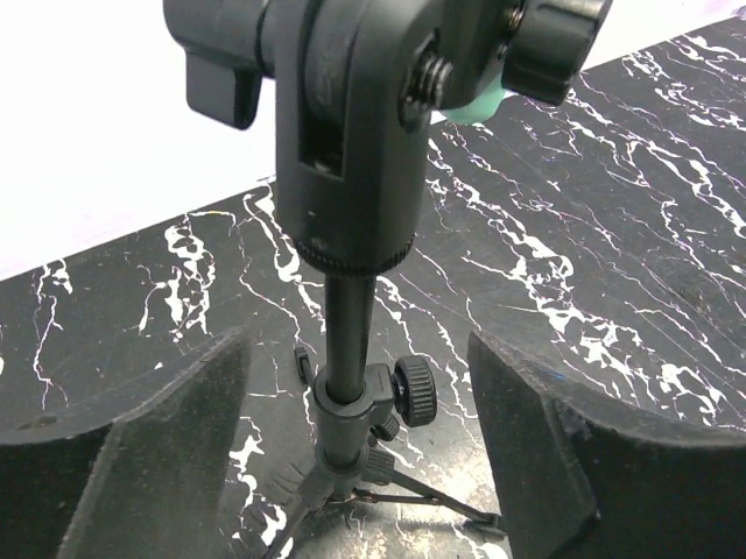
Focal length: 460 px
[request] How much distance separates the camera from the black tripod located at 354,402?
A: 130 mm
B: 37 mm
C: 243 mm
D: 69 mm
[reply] A
